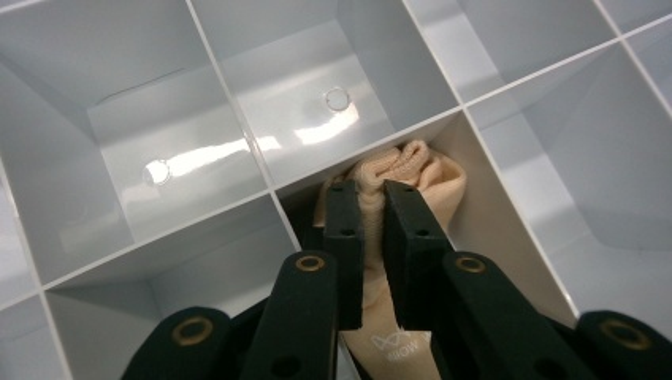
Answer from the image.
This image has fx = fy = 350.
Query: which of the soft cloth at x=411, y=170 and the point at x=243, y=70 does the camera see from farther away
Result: point at x=243, y=70
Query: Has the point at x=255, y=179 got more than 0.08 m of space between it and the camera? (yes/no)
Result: Yes.
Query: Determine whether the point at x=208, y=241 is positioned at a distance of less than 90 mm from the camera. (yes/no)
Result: No.
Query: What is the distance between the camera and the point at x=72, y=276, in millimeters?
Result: 85
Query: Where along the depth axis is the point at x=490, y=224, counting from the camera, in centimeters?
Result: 11.3
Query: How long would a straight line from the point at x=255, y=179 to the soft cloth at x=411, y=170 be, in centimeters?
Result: 7.6
